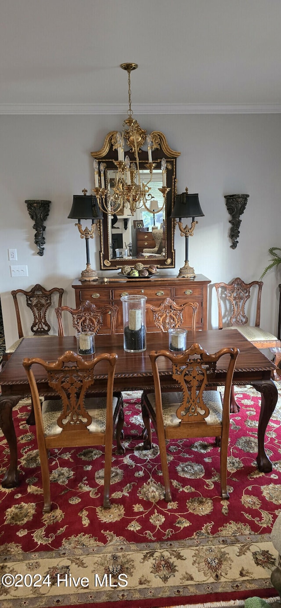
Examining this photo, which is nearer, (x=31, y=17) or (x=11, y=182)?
(x=31, y=17)

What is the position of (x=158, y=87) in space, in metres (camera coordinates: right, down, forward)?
(0.16, -1.88, 3.28)

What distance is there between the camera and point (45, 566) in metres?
1.76

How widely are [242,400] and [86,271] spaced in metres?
1.97

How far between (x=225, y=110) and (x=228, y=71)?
39.3 inches

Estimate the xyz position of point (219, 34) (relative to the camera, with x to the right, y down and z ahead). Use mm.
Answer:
(494, -1690, 2365)

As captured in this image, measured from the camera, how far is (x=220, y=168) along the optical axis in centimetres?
407

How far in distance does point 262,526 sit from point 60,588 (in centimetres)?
103

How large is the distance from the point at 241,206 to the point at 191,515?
3.08 metres

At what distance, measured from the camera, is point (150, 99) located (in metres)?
3.66

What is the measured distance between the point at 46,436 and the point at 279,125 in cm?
384

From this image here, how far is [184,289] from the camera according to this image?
3830 millimetres

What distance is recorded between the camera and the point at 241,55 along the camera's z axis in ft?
8.79

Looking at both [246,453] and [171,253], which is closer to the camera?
[246,453]

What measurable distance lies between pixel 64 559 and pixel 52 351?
3.90 ft

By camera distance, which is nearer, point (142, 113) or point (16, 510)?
point (16, 510)

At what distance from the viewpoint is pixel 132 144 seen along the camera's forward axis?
3.08m

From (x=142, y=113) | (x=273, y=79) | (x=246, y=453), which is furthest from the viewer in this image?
(x=142, y=113)

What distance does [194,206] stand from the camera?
379 centimetres

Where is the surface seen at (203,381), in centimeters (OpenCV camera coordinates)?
(33, 41, 199)

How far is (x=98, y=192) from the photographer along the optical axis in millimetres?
2383

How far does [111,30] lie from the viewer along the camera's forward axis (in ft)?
7.41

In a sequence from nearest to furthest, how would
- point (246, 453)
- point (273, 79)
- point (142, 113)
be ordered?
1. point (246, 453)
2. point (273, 79)
3. point (142, 113)
